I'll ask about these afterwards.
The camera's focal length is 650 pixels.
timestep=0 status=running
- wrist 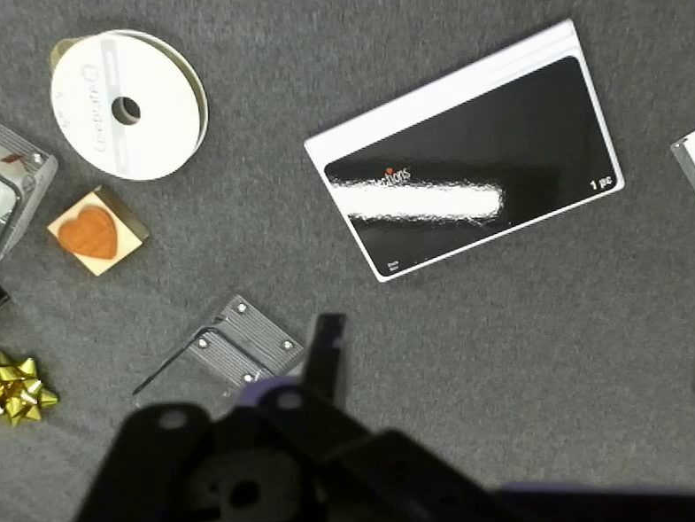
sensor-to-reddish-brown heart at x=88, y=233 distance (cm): 50.7
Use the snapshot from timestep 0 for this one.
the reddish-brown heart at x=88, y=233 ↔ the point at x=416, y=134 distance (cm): 25.5
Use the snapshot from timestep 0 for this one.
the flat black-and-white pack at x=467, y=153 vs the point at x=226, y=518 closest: point at x=226, y=518
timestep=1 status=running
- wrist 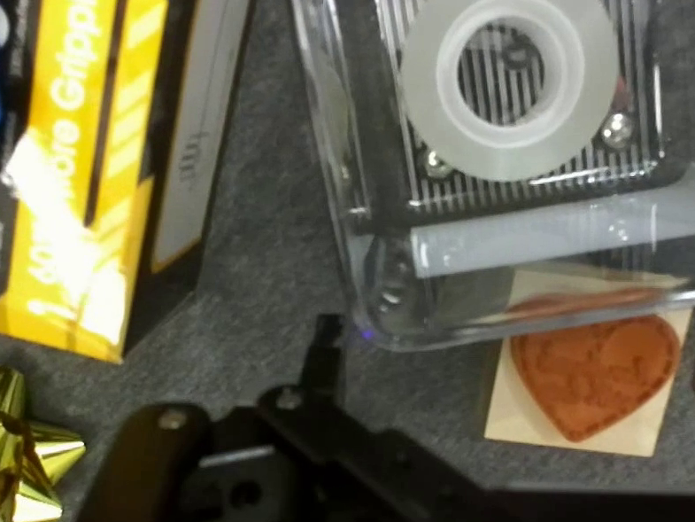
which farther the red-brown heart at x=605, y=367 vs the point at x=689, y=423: point at x=689, y=423
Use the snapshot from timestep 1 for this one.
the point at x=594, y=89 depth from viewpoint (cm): 15.5
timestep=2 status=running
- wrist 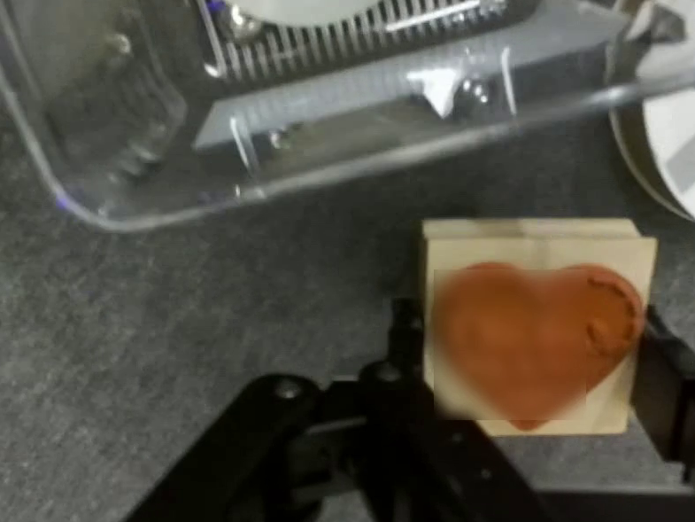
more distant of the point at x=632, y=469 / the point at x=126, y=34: point at x=632, y=469
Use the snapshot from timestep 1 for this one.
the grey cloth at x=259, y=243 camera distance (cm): 19.9
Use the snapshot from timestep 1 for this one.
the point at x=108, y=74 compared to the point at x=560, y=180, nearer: point at x=108, y=74
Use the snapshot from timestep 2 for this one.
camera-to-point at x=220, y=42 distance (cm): 15.2
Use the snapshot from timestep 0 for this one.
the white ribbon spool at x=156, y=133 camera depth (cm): 46.6
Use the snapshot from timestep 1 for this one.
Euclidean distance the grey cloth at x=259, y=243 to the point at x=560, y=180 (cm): 9.0
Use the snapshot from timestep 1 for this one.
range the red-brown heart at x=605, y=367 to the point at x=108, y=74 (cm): 14.0
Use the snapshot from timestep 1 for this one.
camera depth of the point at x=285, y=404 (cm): 11.3
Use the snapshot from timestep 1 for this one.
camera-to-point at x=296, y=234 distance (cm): 19.7
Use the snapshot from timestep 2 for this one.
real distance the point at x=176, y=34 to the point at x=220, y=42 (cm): 1.0
